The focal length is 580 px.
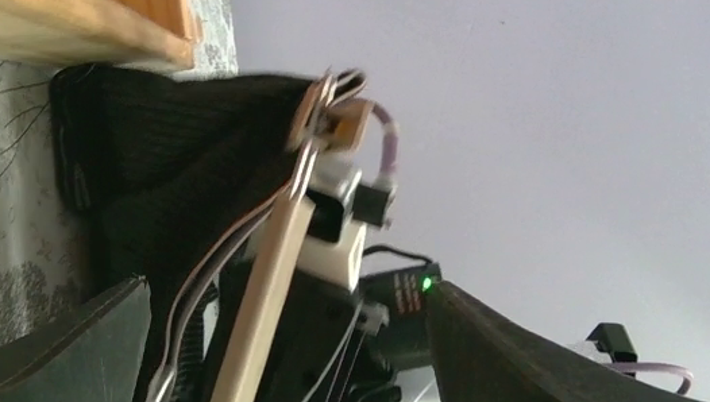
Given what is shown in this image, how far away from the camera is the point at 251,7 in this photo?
82.7 centimetres

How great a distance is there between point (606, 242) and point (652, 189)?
0.329 ft

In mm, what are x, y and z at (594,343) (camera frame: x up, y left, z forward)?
(-113, -187, 474)

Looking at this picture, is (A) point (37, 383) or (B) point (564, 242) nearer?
(A) point (37, 383)

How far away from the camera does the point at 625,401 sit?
0.076 metres

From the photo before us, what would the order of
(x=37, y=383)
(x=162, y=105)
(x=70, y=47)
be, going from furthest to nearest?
(x=162, y=105)
(x=70, y=47)
(x=37, y=383)

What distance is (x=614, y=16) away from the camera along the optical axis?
86.2cm

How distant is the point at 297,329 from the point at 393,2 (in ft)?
2.207

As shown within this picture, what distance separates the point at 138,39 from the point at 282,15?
62.7cm

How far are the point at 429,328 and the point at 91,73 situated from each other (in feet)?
0.661

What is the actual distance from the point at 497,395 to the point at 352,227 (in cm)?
19.1

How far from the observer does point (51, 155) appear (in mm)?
257

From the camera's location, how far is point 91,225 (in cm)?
28.3

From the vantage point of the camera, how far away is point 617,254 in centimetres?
91.8

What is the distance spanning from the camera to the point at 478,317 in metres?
0.115

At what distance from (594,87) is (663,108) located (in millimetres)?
105

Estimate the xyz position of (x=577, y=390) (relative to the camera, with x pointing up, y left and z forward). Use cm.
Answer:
(-2.6, -3.0, 8.1)

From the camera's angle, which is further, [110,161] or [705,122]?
[705,122]

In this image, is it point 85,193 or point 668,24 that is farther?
point 668,24

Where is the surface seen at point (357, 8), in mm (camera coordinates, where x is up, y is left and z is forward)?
(275, 0, 840)

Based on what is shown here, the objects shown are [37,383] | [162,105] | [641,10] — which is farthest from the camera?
[641,10]

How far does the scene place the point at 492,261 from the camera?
91.1 cm

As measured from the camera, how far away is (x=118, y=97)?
0.259 meters
